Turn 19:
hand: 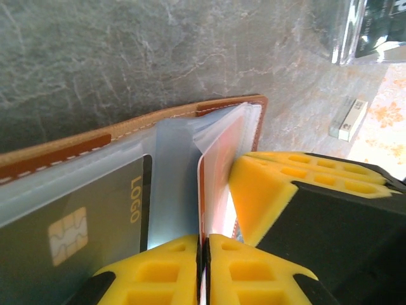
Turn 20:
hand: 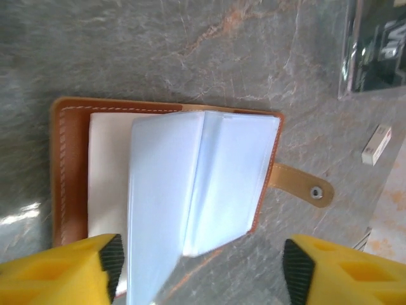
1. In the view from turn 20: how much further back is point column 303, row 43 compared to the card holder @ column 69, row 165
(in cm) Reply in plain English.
The additional distance from the camera to point column 303, row 43, beyond the card holder @ column 69, row 165, is 8.1cm.
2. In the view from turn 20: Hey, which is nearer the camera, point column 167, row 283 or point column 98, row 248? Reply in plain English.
Between point column 167, row 283 and point column 98, row 248, the lens is nearest to point column 98, row 248.
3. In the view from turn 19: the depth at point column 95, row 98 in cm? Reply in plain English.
From where the picture was taken, point column 95, row 98 is about 6.6cm away.
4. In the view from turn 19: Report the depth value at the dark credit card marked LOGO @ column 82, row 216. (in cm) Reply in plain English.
The distance between the lens and the dark credit card marked LOGO @ column 82, row 216 is 5.8cm.
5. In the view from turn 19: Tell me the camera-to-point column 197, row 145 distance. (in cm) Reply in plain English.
The distance between the lens and point column 197, row 145 is 8.1cm.
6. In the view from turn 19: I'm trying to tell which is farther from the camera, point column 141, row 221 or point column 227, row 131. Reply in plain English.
Between point column 141, row 221 and point column 227, row 131, the more distant from the lens is point column 227, row 131.
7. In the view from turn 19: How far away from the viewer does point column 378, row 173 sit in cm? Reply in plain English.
Point column 378, row 173 has a depth from the camera of 11.4cm.
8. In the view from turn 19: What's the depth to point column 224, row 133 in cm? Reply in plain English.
The depth of point column 224, row 133 is 10.1cm.
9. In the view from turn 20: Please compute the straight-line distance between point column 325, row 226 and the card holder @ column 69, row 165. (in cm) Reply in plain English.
The 3D distance between point column 325, row 226 and the card holder @ column 69, row 165 comes to 37.5cm.
